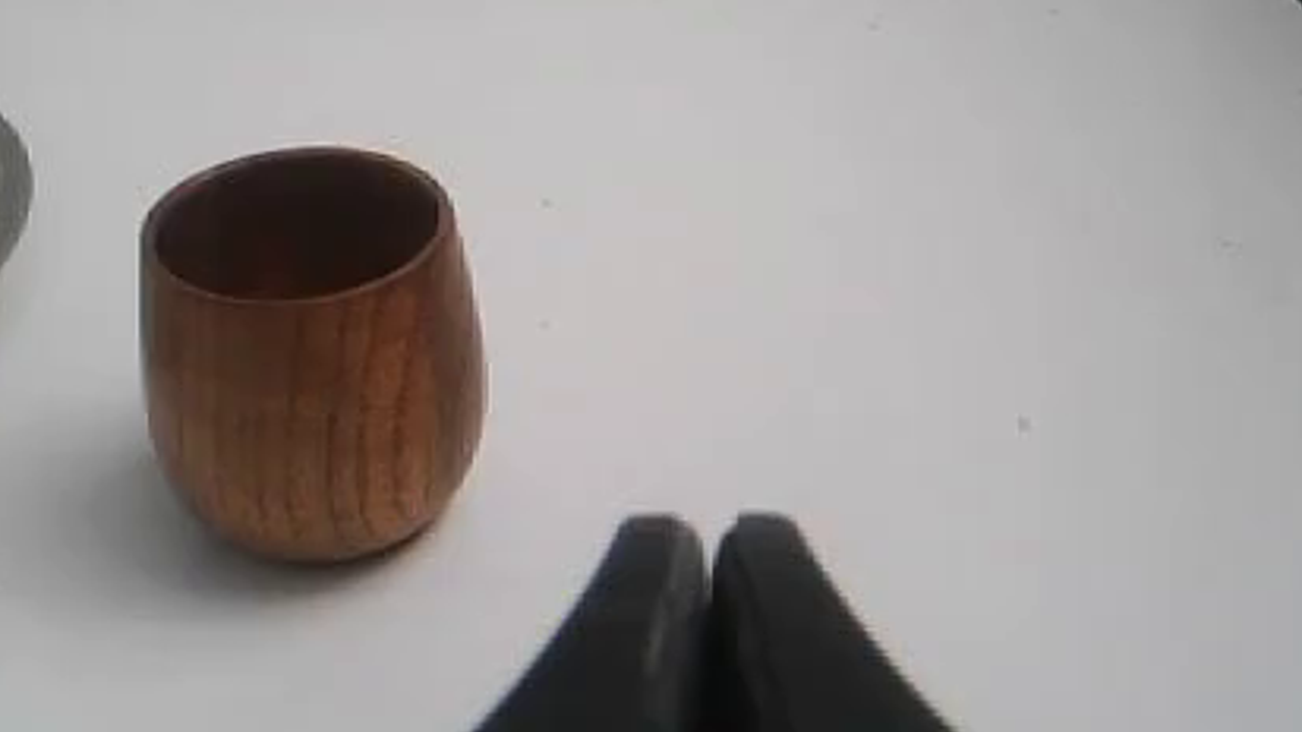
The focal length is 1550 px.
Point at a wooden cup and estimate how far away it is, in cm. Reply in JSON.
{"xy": [310, 354], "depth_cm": 31.6}
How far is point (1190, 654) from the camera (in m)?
0.351
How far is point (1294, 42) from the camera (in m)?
0.617
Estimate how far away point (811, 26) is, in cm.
61.7
